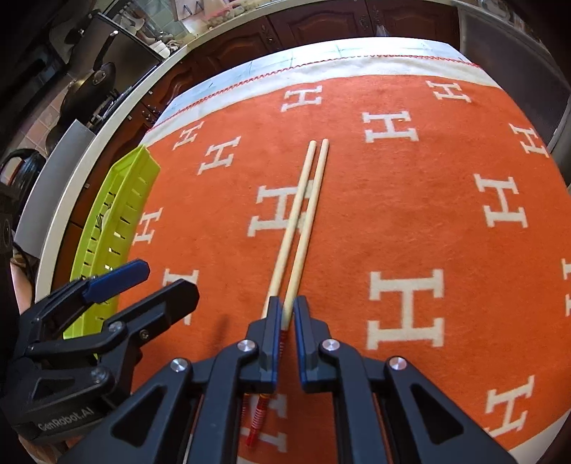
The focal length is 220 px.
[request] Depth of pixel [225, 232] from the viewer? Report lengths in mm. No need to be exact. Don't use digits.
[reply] one hundred seventy-one millimetres
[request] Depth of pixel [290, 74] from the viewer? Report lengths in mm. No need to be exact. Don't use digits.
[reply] two hundred forty-two millimetres
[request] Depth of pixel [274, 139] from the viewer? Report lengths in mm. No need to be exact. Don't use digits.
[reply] one hundred ninety-two millimetres
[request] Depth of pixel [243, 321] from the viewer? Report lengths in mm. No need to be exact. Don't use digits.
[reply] one hundred thirty-eight millimetres
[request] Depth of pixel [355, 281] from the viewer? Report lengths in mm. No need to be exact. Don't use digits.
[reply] one hundred twenty-three millimetres
